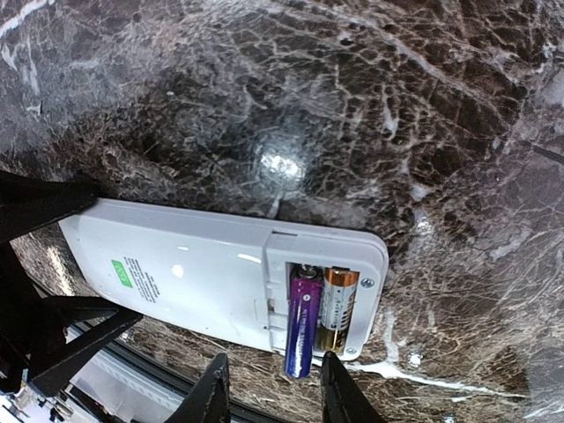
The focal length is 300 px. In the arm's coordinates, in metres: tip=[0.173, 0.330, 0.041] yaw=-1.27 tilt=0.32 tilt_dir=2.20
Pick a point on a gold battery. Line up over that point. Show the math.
Gold battery: at (339, 290)
Where the gripper would land: (280, 349)
Offset right in the image ≈ 0.016 m
Offset up in the image ≈ 0.029 m
Image right, in the arm's axes = (cos(yaw), sin(yaw)) = (cos(-1.27), sin(-1.27)) = (0.296, -0.955)
Image up, in the arm's axes = (-sin(yaw), cos(yaw)) = (0.955, 0.296)
Move = offset right × image right + offset up × image up = 0.016 × (0.296, -0.955) + 0.029 × (0.955, 0.296) = (0.032, -0.007) m
Target = tip + move = (0.173, 0.330) + (0.032, -0.007) = (0.205, 0.323) m
Length of the move = √(0.032² + (-0.007)²) = 0.033 m
Lined up before moving (within 0.02 m)? 0.033 ≥ 0.02, so no
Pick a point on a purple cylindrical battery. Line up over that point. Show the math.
Purple cylindrical battery: at (306, 288)
Where the gripper would land: (280, 349)
Offset right in the image ≈ 0.006 m
Offset up in the image ≈ 0.027 m
Image right, in the arm's axes = (cos(yaw), sin(yaw)) = (cos(-1.27), sin(-1.27)) = (0.296, -0.955)
Image up, in the arm's axes = (-sin(yaw), cos(yaw)) = (0.955, 0.296)
Move = offset right × image right + offset up × image up = 0.006 × (0.296, -0.955) + 0.027 × (0.955, 0.296) = (0.028, 0.002) m
Target = tip + move = (0.173, 0.330) + (0.028, 0.002) = (0.201, 0.332) m
Length of the move = √(0.028² + 0.002²) = 0.028 m
Lined up before moving (within 0.02 m)? 0.028 ≥ 0.02, so no
